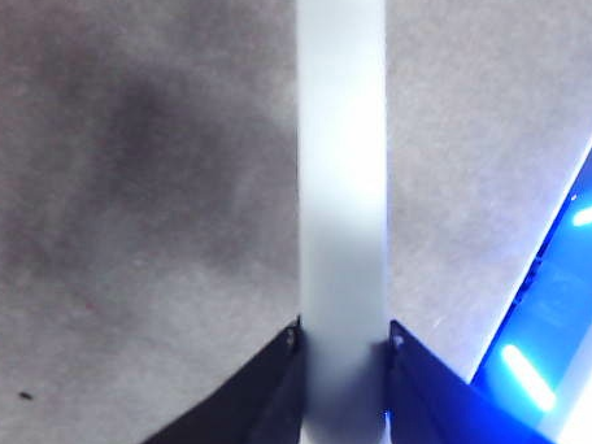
Query: Which object lies further away from the lens, the handle at (342, 169) or the surface at (121, 192)? Tell me briefly.
Result: The surface at (121, 192), by depth.
Query: How far does the surface at (33, 8) sit from the handle at (342, 169)? Tell me briefly.
Result: Best guess: 19.0 centimeters.
Query: Distance of the surface at (456, 39) relative to the surface at (72, 135)? Answer in a sentence.
Result: The distance is about 15.6 centimeters.
Query: Find out if the surface at (456, 39) is farther than 10 centimeters from the camera
Result: Yes
